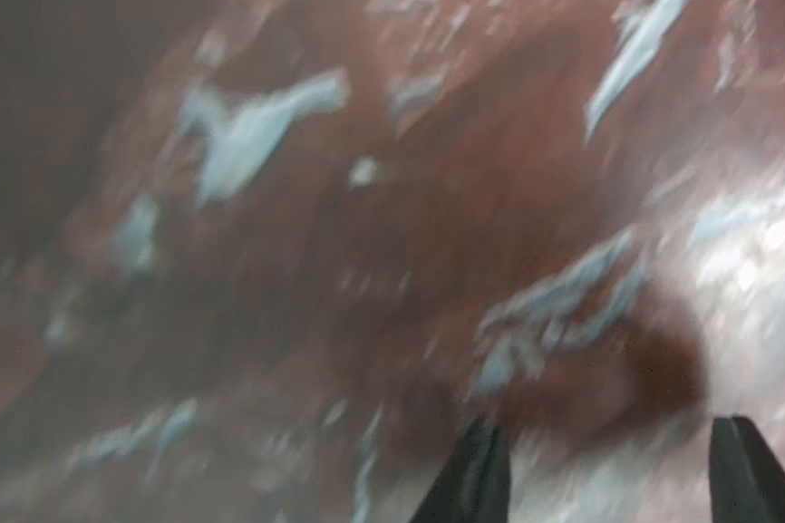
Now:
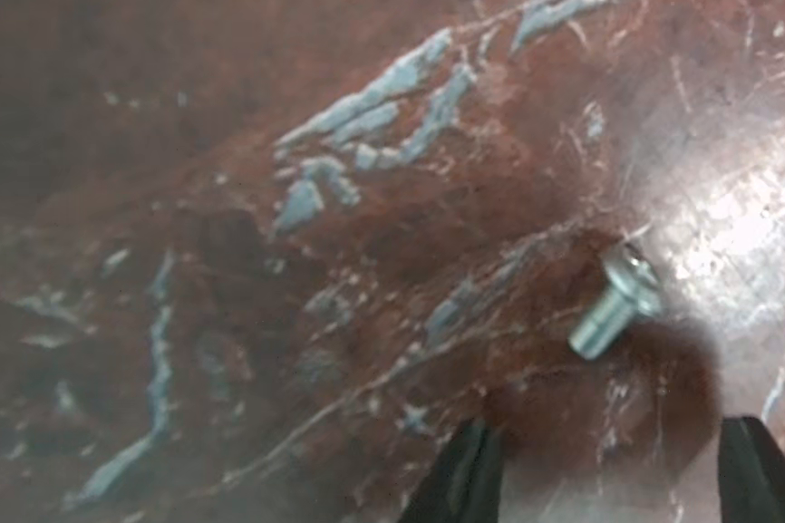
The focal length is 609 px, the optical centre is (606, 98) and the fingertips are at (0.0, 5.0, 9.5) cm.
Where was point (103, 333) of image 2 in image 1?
[316, 477]
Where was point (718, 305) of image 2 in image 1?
out of view
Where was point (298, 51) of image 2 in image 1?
[504, 246]
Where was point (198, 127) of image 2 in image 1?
[414, 306]
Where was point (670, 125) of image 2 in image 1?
out of view
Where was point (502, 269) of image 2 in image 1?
[656, 440]
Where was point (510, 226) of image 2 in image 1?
[667, 403]
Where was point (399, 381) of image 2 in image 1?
out of view
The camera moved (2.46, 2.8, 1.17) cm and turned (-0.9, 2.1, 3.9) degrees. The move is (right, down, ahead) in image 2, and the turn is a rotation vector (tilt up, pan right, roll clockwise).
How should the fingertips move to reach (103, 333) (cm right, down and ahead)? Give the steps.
In image 1: (316, 477)
Lens distortion: small
Without the rotation = (316, 477) rotated by (0.9, -2.1, -3.9) degrees = (318, 490)
Disparity in x = 318 - 103 = 215 px
Pixels from centre = 318 - 606 = -288 px
Depth = (focal length * move right - pixels from centre * move ahead) / disparity = (609 * 2.46 - (-288) * 1.17) / 215 = (1498.14 - (-336.96)) / 215 = 1835.1 / 215 = 8.5 cm
Right of the camera ≈ -7.1 cm
Down from the camera ≈ 3.1 cm
From the fingertips = (right, down, depth) - fingertips = (-7.1, 3.1, 8.5) - (0.0, 5.0, 9.5) = (-7.1, -1.9, -1.0) cm
Between the fingers? no
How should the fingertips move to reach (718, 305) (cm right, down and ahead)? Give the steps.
In image 1: out of view, so can't triangulate
Estimated depth ≈ 10.1 cm
Right of the camera ≈ 1.9 cm
Down from the camera ≈ 3.2 cm
From the fingertips = (right, down, depth) - fingertips = (1.9, 3.2, 10.1) - (0.0, 5.0, 9.5) = (1.9, -1.8, 0.6) cm
Between the fingers? maybe
